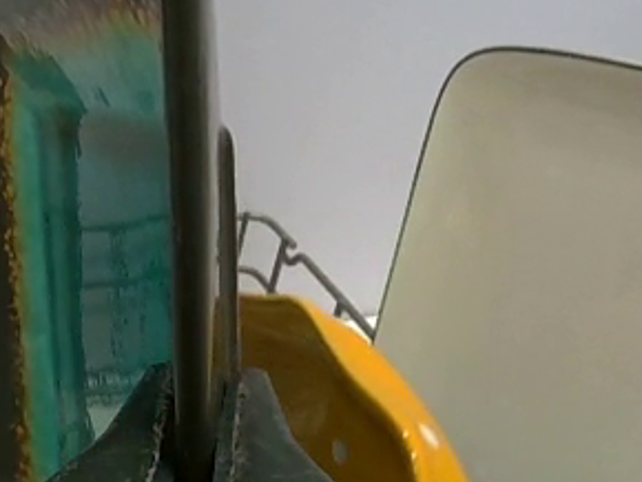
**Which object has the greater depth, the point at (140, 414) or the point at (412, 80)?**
the point at (412, 80)

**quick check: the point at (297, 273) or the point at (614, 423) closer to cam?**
the point at (614, 423)

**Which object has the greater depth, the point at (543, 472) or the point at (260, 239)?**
the point at (260, 239)

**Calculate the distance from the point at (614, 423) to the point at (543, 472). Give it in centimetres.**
approximately 3.2 centimeters

